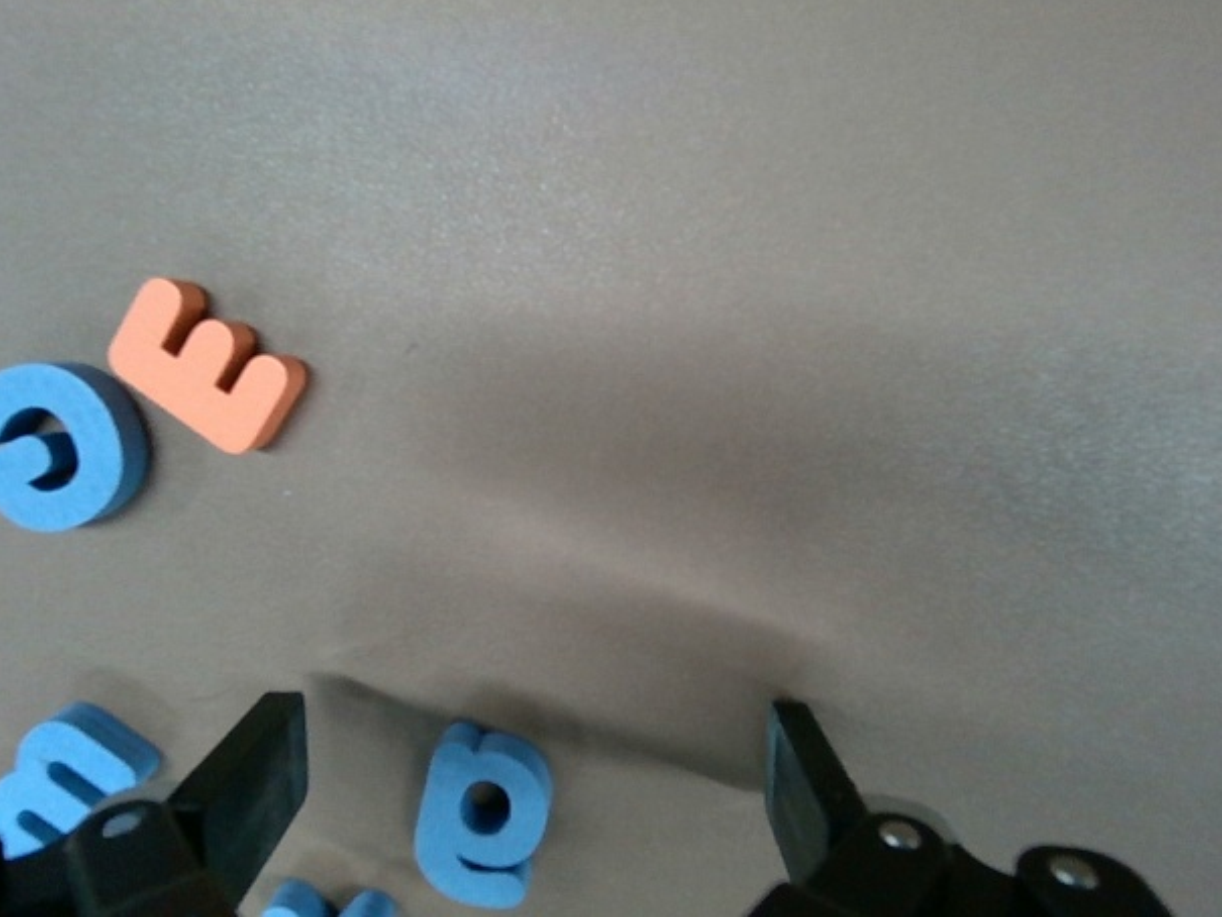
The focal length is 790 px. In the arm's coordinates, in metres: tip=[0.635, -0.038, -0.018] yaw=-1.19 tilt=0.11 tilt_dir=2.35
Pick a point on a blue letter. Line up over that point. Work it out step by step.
Blue letter: at (479, 812)
Where the gripper would land: (536, 736)
Gap right in the picture ≈ -0.009 m
Gap up in the picture ≈ -0.010 m
Picture right, in the arm's axes = (cos(yaw), sin(yaw)) = (cos(-1.19), sin(-1.19)) = (0.372, -0.928)
Picture up, in the arm's axes = (-sin(yaw), cos(yaw)) = (0.928, 0.372)
Move = gap right × picture right + gap up × picture up = -0.009 × (0.372, -0.928) + (-0.010) × (0.928, 0.372) = (-0.013, 0.005) m
Goal = tip + move = (0.635, -0.038) + (-0.013, 0.005) = (0.622, -0.033) m
Length of the move = √((-0.013)² + 0.005²) = 0.014 m
Already lined up (within 0.02 m)? 0.014 < 0.02, so yes
